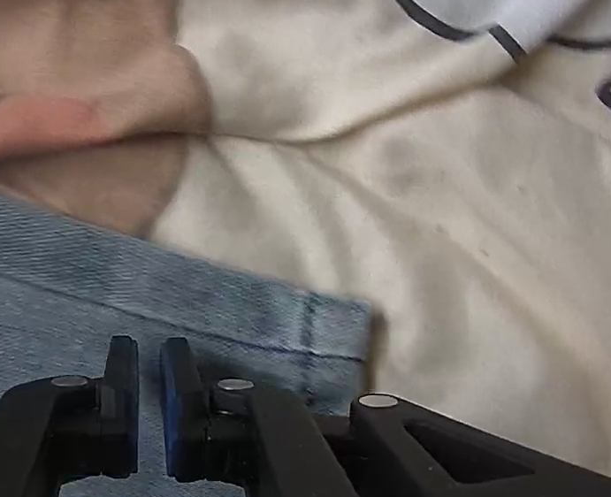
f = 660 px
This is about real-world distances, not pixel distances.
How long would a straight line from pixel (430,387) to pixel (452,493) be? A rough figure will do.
About 10 centimeters.
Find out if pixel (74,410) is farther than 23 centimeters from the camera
nope
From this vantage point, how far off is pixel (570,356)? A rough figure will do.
18 centimeters from the camera.
